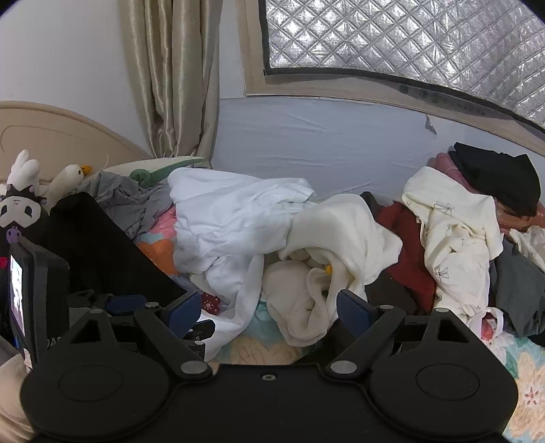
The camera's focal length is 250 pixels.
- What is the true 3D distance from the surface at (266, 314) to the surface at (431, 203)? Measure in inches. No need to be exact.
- roughly 13 inches
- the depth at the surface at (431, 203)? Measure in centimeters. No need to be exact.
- I'd estimate 35 centimeters.
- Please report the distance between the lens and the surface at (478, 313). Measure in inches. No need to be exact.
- Depth: 12 inches.
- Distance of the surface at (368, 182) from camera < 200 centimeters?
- yes
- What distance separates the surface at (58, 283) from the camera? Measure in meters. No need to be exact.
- Close to 0.11 meters.
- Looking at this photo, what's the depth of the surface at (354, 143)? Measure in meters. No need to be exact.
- 0.81 meters, roughly.
